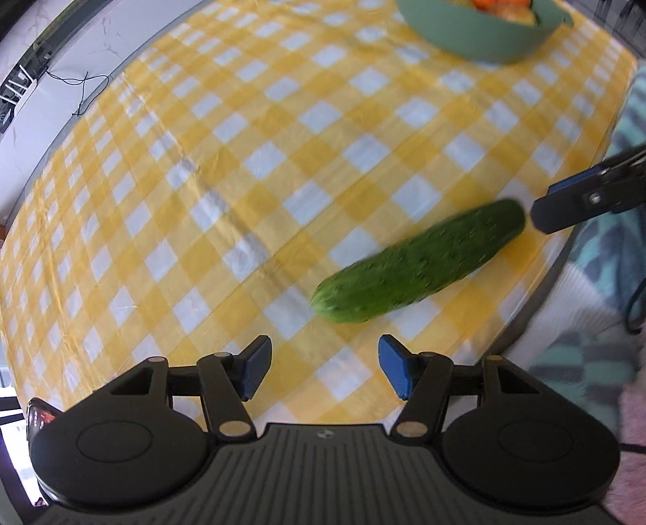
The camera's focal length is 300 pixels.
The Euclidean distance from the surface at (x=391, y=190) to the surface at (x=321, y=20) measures 0.253 metres.
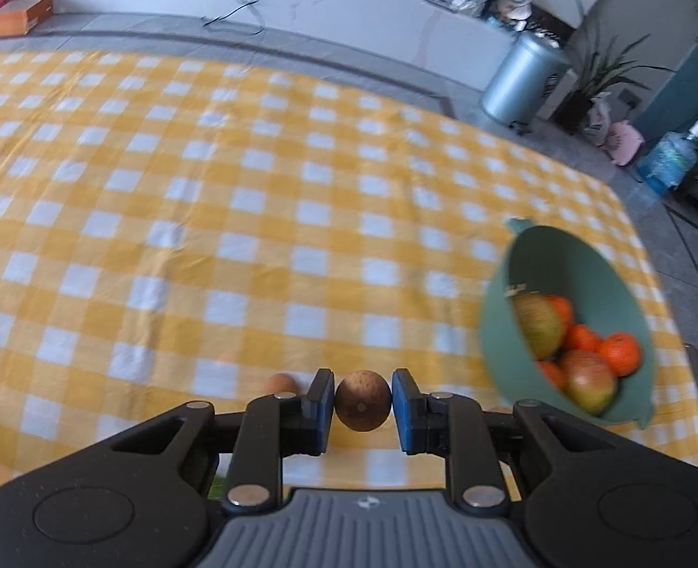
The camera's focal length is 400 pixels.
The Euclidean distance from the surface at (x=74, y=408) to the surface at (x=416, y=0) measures 1.713 metres.
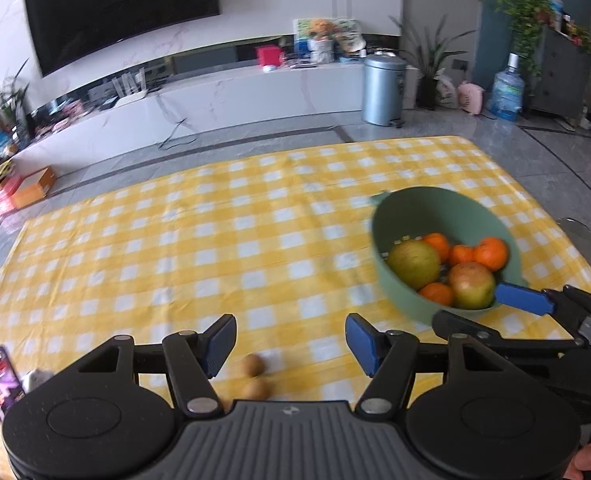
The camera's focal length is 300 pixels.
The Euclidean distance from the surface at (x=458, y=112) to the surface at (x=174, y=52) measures 2.030 metres.
